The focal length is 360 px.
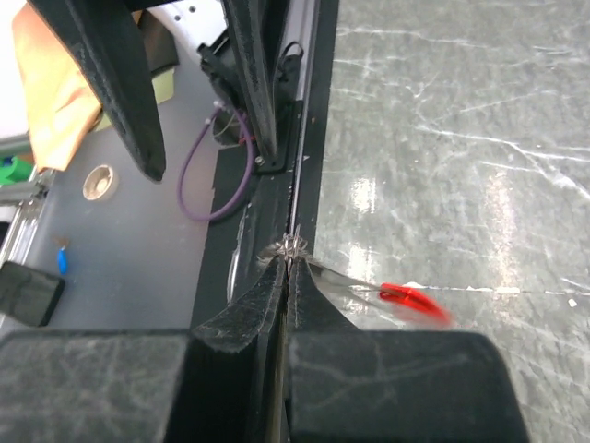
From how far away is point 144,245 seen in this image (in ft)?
1.754

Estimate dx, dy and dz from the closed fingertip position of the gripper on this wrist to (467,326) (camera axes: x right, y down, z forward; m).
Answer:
(0.166, 0.085, 0.199)

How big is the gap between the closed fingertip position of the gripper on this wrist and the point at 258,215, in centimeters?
33.5

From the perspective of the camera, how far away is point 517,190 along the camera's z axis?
0.375m

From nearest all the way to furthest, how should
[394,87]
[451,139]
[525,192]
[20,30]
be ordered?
[525,192], [451,139], [394,87], [20,30]

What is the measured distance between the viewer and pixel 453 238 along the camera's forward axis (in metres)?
0.382

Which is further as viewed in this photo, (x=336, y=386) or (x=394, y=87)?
(x=394, y=87)

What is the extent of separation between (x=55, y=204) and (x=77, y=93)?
21.2cm

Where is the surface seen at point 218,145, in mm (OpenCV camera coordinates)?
(-126, -113, 550)

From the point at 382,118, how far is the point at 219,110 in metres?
0.259

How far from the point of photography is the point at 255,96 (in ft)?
0.379

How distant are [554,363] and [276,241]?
1.010 ft

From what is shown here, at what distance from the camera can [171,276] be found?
496 millimetres

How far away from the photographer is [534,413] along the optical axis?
1.009 feet

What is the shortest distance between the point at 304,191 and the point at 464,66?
0.253 meters

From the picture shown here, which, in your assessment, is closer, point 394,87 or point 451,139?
point 451,139

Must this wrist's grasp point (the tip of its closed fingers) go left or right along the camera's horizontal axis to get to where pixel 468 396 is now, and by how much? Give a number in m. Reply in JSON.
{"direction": "right", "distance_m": 0.019}

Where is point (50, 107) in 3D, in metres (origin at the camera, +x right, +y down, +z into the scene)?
(-0.469, -0.209, 0.669)

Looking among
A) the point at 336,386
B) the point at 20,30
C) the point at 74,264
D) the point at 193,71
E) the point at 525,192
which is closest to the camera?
the point at 336,386

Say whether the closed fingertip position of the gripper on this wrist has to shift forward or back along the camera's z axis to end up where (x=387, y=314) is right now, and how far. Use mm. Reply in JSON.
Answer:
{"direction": "forward", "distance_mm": 231}

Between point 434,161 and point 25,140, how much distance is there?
78.4 cm

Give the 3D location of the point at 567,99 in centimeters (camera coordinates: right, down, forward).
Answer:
(28.9, -13.1, 39.0)

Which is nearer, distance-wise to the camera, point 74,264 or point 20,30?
point 74,264

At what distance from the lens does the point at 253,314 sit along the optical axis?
8.7 centimetres

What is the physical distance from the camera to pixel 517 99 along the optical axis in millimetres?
410

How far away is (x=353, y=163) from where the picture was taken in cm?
45.9

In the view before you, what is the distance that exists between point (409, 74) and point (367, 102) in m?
0.066
